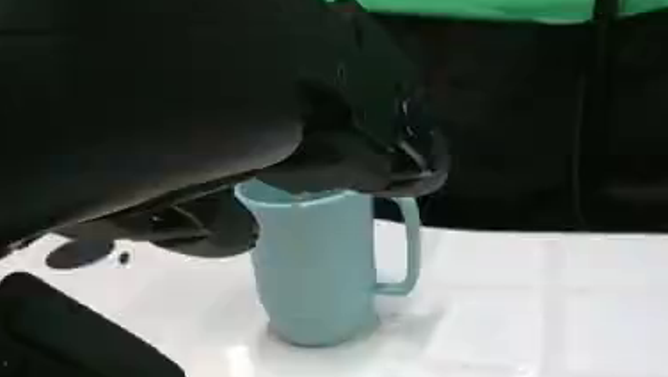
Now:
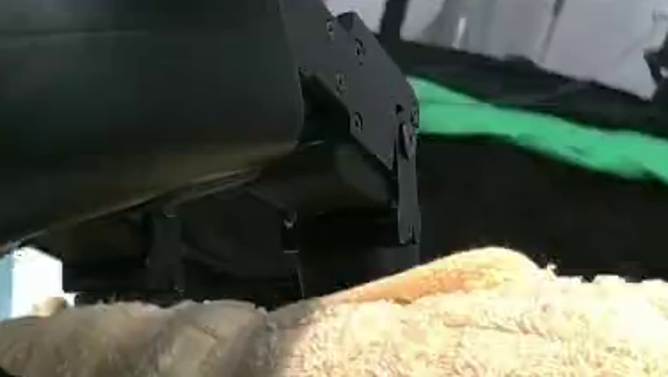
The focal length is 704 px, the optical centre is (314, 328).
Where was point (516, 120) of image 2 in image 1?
out of view
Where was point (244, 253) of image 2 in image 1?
[492, 176]
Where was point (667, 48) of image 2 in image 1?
out of view
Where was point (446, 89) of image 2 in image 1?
out of view
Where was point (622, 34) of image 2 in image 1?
out of view
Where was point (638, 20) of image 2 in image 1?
out of view
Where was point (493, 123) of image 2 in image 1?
out of view
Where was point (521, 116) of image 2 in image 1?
out of view
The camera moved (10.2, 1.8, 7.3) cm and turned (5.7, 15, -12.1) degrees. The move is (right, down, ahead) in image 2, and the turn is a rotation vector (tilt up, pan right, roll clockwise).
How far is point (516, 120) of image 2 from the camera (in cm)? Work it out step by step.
In image 1: out of view, so can't triangulate
Depth by eye ≈ 79.9 cm
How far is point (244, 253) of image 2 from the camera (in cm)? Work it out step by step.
In image 1: (492, 176)
Lens distortion: small
Without the rotation = (492, 176) rotated by (-5.7, -15, 12.1) degrees = (323, 271)
Parallax in x = 323 - 244 = 79 px
Pixels from centre = 323 - 314 = 9 px
Depth = (focal length · move right - pixels from centre · move ahead) / parallax = (704 · 10.2 - 9 · 7.3) / 79 = (7180.8 - 65.7) / 79 = 7115.1 / 79 = 90.1 cm
